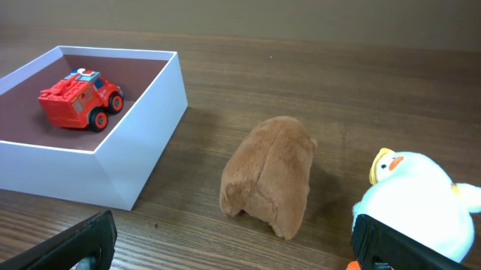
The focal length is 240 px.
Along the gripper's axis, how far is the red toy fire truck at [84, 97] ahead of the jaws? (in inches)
9.3 in.
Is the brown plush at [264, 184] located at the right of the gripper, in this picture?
yep
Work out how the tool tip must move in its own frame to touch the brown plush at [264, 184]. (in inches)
In the end effector's own frame, reaching the brown plush at [264, 184] takes a move of 0.8 in right, 1.9 in down and 3.5 in forward.
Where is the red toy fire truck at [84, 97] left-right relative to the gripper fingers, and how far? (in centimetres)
20.4 cm left, roughly.
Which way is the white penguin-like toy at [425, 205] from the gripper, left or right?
Right, as far as I can tell.
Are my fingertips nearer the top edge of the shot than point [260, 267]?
Yep.
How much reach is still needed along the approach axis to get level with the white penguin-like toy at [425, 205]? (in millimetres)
The white penguin-like toy at [425, 205] is 63 mm ahead.
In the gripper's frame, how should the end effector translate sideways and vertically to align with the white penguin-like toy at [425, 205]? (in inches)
Aligning the claw with the white penguin-like toy at [425, 205] in the gripper's own frame takes 5.2 in right and 1.8 in down.
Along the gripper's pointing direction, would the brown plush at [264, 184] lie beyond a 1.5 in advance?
yep
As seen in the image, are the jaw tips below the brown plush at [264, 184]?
Yep.
